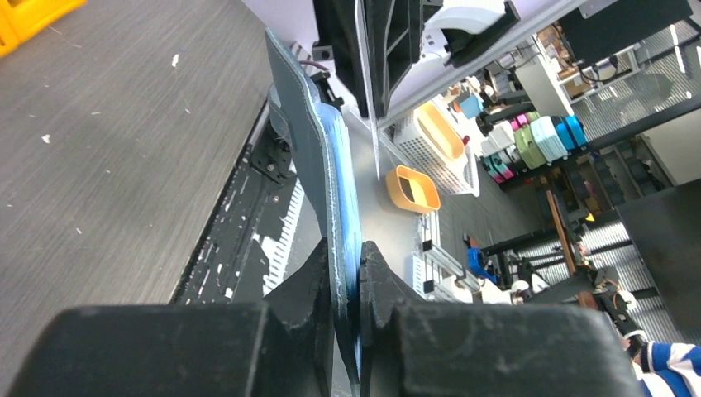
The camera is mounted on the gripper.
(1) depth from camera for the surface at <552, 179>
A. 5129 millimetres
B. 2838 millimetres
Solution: A
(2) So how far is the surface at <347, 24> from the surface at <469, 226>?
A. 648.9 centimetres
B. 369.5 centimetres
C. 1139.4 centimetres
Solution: B
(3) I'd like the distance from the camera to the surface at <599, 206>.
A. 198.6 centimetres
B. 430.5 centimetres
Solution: B
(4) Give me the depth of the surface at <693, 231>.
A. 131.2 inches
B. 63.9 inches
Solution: A
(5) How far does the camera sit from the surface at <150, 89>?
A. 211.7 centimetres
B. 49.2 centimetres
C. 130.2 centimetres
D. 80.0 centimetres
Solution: B
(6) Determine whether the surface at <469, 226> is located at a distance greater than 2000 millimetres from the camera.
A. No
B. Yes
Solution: B
